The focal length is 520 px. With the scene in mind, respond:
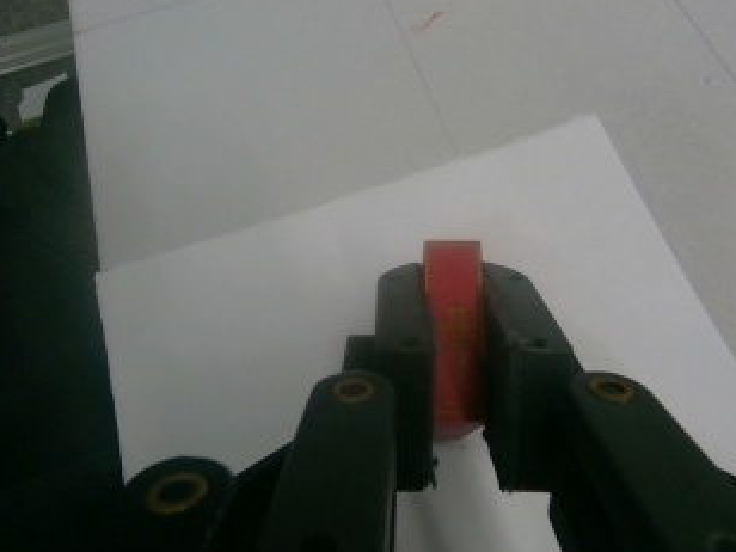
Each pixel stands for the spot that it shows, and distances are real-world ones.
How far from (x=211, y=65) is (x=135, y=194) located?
51 mm

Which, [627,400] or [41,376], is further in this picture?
[41,376]

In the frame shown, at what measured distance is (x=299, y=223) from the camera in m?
0.15

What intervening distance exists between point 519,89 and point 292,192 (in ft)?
0.25

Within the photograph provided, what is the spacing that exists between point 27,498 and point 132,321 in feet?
0.16

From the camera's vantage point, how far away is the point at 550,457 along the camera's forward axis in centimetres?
7.5

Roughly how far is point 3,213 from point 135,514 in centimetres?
15.3

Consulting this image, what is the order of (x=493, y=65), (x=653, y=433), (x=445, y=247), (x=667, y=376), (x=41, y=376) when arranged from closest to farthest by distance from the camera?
1. (x=653, y=433)
2. (x=445, y=247)
3. (x=667, y=376)
4. (x=41, y=376)
5. (x=493, y=65)

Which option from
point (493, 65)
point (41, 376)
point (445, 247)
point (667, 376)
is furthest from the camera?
point (493, 65)

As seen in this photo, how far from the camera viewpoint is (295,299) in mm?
140

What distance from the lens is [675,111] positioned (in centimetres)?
15.1

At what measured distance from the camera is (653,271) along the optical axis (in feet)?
0.43

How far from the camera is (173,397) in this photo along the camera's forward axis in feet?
0.44

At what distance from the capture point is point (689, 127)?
148mm

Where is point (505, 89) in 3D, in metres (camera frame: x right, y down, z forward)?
(0.043, -0.059, 0.160)

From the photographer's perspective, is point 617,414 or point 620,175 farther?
point 620,175

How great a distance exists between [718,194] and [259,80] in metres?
0.14

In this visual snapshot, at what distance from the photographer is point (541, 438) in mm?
74

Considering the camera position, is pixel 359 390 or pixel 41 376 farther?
pixel 41 376

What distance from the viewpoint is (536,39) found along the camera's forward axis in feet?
0.55

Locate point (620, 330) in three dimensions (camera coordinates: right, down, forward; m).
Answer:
(0.064, 0.014, 0.128)

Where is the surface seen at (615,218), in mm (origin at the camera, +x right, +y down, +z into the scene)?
(68, -16, 139)

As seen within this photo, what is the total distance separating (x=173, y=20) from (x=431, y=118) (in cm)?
9.9
